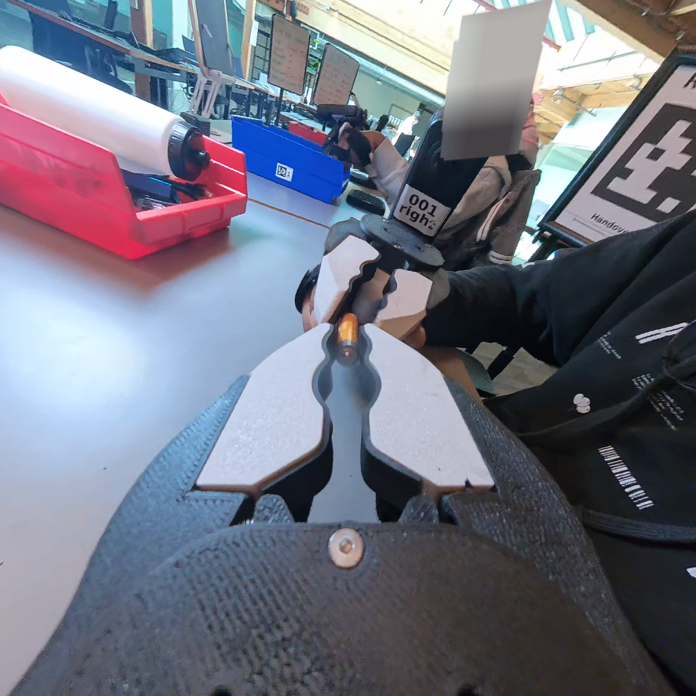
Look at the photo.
The spot at (683, 628) is at a depth of 16.0 cm.
The spot at (296, 76) sits 194.6 cm from the camera.
A straight line from the spot at (309, 110) to the spot at (683, 628) would be 382.8 cm long.
The range from the camera to the spot at (231, 359) is 25.1 cm.
From where the picture was taken, the spot at (126, 18) is about 359.9 cm away.
Comparing the spot at (423, 153) and the spot at (670, 132), the smaller distance from the camera belongs to the spot at (423, 153).
Straight-line distance, the spot at (423, 153) to the spot at (296, 76): 245.5 cm.
